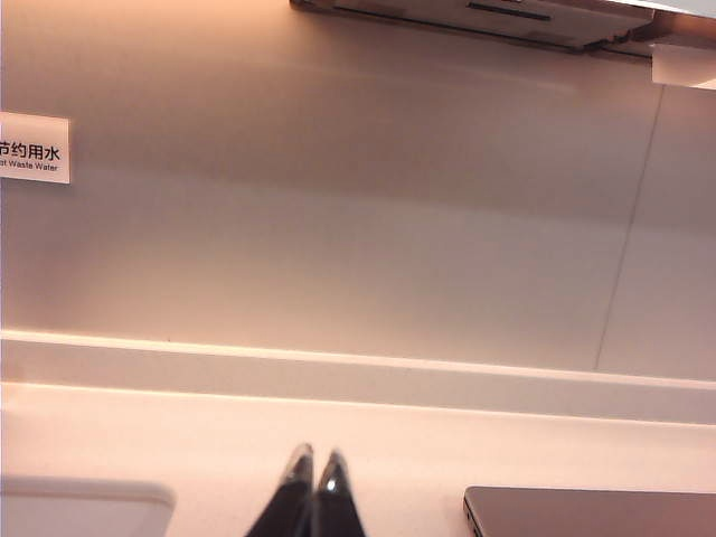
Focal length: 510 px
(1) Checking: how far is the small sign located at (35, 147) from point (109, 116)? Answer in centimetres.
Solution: 7.6
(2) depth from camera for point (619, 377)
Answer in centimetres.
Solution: 61.2
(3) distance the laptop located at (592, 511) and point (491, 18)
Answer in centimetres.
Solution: 41.6
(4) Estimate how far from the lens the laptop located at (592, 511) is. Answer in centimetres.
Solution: 40.5
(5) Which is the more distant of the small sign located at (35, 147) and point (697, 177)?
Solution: point (697, 177)
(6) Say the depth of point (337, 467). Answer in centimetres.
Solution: 45.3
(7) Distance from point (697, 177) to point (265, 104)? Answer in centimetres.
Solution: 47.4
